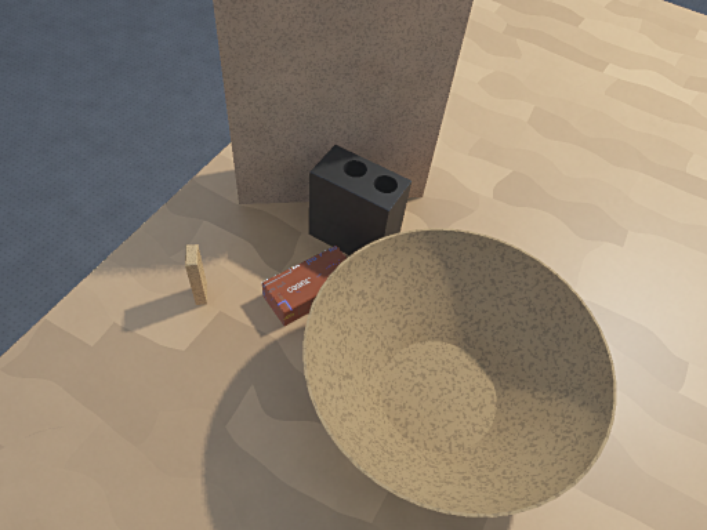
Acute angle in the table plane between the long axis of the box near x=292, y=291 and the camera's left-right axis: 35°
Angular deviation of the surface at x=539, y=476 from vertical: 36°
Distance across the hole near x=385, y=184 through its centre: 0.8 in
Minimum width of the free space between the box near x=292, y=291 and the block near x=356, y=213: 0.4 in
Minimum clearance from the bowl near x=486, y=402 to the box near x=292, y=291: 1.5 in
